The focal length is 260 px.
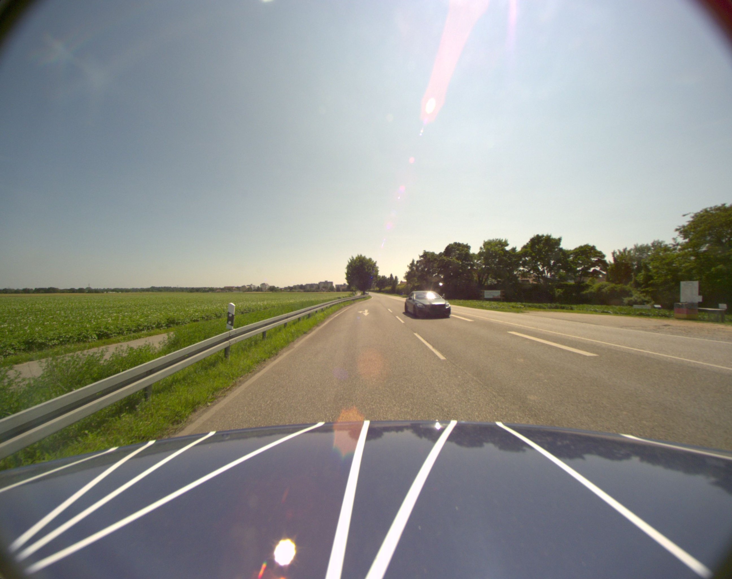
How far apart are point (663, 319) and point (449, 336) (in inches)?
805

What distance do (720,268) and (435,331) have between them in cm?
4229

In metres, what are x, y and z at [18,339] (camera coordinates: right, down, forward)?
(-10.78, 1.46, 7.94)

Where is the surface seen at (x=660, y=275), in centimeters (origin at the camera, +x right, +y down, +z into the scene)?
(4267, -244, 3750)

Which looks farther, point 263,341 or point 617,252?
point 617,252

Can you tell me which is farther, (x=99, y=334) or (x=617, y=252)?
(x=617, y=252)

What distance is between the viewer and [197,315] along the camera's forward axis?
16.5 meters

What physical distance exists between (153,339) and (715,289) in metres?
55.7

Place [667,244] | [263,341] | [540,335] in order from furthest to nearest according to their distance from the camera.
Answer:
[667,244]
[540,335]
[263,341]

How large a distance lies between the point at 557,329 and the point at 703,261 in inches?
1616

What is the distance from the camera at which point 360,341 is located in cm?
843

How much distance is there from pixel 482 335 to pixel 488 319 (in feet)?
16.7

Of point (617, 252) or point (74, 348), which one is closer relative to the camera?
point (74, 348)

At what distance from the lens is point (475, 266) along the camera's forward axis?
61.1 m

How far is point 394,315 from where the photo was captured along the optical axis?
16.0 meters

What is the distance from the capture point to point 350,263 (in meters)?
69.9

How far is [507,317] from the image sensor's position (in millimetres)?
14481

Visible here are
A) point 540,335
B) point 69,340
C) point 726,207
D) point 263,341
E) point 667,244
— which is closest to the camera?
point 263,341

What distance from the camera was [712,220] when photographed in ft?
107

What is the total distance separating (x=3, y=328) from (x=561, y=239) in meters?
72.8

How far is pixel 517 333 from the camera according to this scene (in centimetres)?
896

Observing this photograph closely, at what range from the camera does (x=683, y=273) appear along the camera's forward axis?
34.5m

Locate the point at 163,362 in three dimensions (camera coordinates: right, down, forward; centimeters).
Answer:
(-465, 161, 588)
